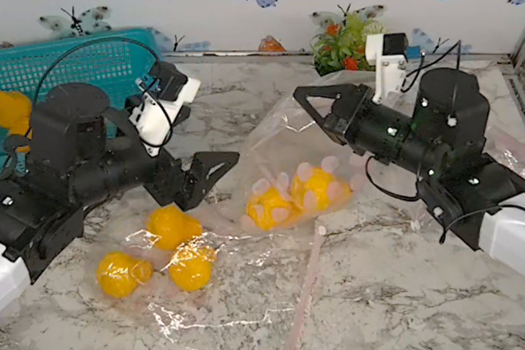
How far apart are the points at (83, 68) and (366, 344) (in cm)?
69.4
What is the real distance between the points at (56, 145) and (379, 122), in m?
0.360
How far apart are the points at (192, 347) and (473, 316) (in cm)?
42.0
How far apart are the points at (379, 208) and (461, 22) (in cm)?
43.8
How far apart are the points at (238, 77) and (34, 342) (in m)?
0.610
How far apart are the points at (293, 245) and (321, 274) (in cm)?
6.4
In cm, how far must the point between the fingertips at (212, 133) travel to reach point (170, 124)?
5.3
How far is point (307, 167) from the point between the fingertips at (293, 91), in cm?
11.9
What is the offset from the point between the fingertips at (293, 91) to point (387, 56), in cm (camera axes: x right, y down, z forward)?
10.3, -4.0, -5.3
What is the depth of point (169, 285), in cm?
92.0
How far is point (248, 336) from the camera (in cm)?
87.8
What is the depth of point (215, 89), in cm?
118.4
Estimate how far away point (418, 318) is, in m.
0.892
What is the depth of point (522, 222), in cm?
54.3
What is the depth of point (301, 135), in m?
0.776
